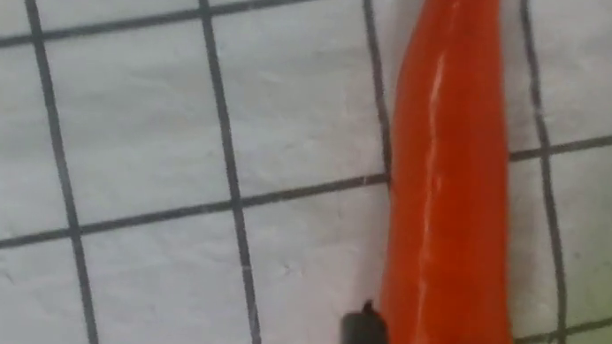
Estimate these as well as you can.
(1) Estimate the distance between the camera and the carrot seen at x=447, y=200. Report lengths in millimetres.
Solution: 200 millimeters
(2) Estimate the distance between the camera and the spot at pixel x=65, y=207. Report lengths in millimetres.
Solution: 203 millimeters
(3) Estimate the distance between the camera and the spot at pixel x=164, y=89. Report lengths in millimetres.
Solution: 207 millimeters
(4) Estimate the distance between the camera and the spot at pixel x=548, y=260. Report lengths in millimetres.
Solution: 227 millimeters
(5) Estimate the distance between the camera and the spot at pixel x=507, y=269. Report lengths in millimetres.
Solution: 225 millimeters
